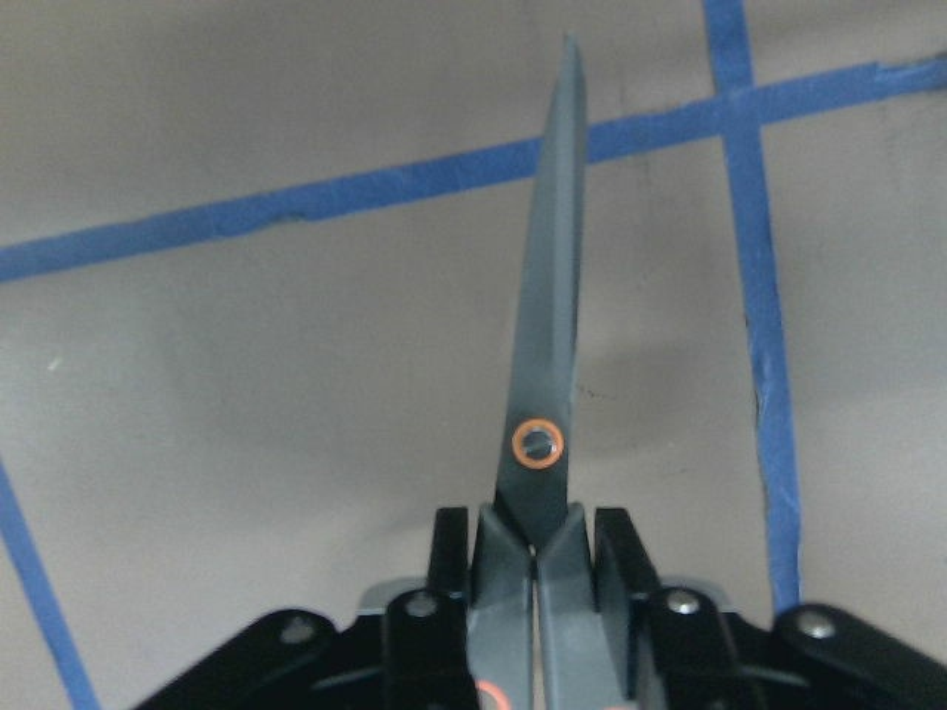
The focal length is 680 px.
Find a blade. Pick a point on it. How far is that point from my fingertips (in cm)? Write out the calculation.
Where the fingertips would meet: pixel (530, 602), depth ≈ 16.0 cm
Blade: pixel (530, 491), depth ≈ 14.6 cm
Forward = object depth − fingertip depth = 14.6 − 16.0 = -1.4 cm
Right of the fingertips ≈ -0.1 cm
Down from the fingertips ≈ -2.9 cm
Distance = √(forward² + right² + down²) = √((-1.4)² + (-0.1)² + (-2.9)²) = 3.2 cm
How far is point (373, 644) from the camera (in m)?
0.112
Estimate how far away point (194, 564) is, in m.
0.226
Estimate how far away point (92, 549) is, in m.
0.225
